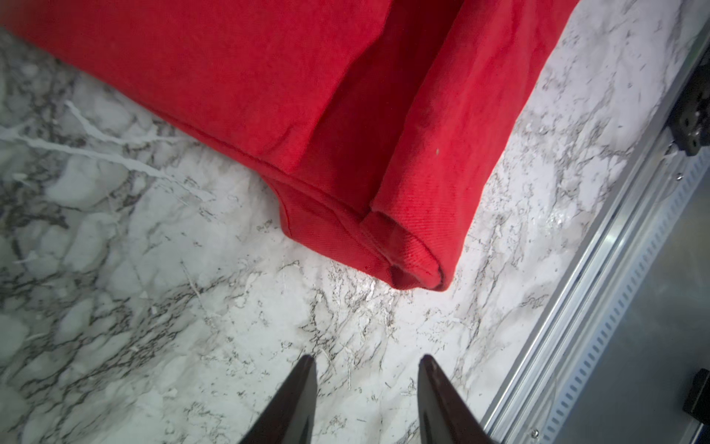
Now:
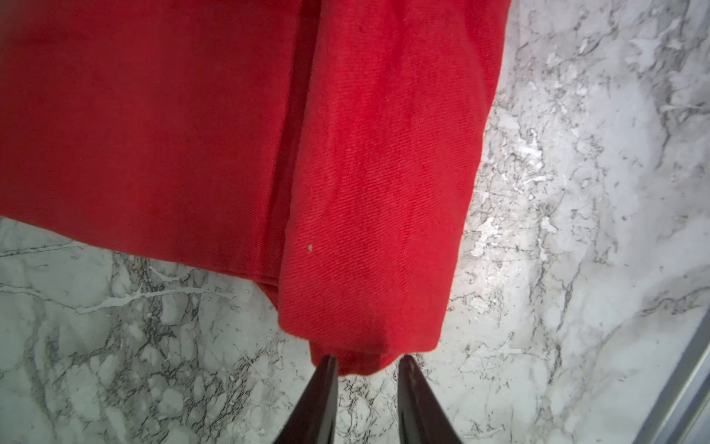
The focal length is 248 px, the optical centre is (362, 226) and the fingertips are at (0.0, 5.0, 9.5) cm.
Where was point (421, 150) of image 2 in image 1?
[495, 128]
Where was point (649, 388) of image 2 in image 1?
[511, 356]
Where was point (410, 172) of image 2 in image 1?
[487, 139]
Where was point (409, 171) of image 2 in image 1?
[487, 137]
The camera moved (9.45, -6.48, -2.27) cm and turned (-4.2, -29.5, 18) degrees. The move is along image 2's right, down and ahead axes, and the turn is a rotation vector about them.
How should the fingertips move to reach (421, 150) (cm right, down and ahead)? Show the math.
Match in image 1: (495, 128)
Lens distortion: small
Without the rotation = (495, 128) rotated by (4.2, 29.5, -18) degrees = (685, -48)
Parallax in x = 685 - 421 = 264 px
Pixels from centre = 685 - 362 = 323 px
Depth = (focal length * move right - pixels from centre * move ahead) / parallax = (248 * 9.45 - 323 * (-2.27)) / 264 = (2343.6 - (-733.21)) / 264 = 3076.81 / 264 = 11.7 cm
Right of the camera ~ 2.7 cm
Down from the camera ~ -3.3 cm
Offset = (right, down, depth) - fingertips = (2.7, -3.3, 11.7) - (0.0, 5.0, 9.5) = (2.7, -8.3, 2.2) cm
Between the fingers? no
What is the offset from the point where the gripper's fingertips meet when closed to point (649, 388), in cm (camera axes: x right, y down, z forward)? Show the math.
Match in image 1: (511, 356)
Lens distortion: small
Without the rotation = (511, 356) rotated by (4.2, 29.5, -18) degrees = (857, 307)
Parallax in x = 857 - 649 = 208 px
Pixels from centre = 857 - 362 = 495 px
Depth = (focal length * move right - pixels from centre * move ahead) / parallax = (248 * 9.45 - 495 * (-2.27)) / 208 = (2343.6 - (-1123.65)) / 208 = 3467.25 / 208 = 16.7 cm
Right of the camera ~ 19.4 cm
Down from the camera ~ 10.3 cm
Offset = (right, down, depth) - fingertips = (19.4, 10.3, 16.7) - (0.0, 5.0, 9.5) = (19.4, 5.3, 7.2) cm
Between the fingers? no
